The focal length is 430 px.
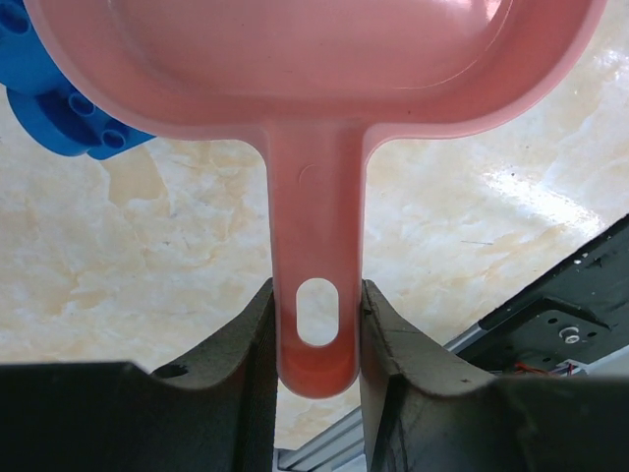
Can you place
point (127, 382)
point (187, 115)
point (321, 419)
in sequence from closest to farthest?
point (127, 382), point (187, 115), point (321, 419)

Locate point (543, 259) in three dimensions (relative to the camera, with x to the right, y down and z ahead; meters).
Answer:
(0.139, 0.014, 0.254)

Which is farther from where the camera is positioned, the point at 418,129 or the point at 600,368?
the point at 600,368

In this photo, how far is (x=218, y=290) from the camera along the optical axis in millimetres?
270

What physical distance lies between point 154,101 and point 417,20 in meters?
0.077

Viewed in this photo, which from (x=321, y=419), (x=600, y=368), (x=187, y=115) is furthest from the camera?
(x=321, y=419)

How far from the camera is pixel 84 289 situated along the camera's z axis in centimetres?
26.7

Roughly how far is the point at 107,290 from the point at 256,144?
20.1 centimetres

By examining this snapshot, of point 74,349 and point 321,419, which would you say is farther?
point 321,419

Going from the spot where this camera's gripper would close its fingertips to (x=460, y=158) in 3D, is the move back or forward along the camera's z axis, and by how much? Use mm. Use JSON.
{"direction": "forward", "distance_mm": 51}

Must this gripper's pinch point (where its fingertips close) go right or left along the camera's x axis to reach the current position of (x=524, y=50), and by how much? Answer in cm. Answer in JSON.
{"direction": "right", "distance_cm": 5.4}

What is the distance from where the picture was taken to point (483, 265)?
0.257 metres

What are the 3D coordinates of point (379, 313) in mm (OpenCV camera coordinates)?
(17, 20, 111)

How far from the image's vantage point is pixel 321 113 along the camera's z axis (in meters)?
0.116

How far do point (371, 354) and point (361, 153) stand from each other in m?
0.052

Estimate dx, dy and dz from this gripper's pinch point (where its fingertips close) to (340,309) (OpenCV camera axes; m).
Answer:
(0.005, 0.003, -0.022)

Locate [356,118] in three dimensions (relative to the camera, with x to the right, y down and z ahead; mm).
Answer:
(11, -31, 112)

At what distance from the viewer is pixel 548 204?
0.221 metres

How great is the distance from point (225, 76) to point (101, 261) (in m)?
0.168

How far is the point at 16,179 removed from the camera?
8.05 inches

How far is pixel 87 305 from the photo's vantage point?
27.9 centimetres

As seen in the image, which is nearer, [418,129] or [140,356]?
[418,129]

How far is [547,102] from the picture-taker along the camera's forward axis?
180mm

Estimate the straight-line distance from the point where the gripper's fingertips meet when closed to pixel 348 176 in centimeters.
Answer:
4.9

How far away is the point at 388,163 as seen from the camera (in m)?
0.202

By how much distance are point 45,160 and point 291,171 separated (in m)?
0.145

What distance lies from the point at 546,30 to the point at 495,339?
248mm
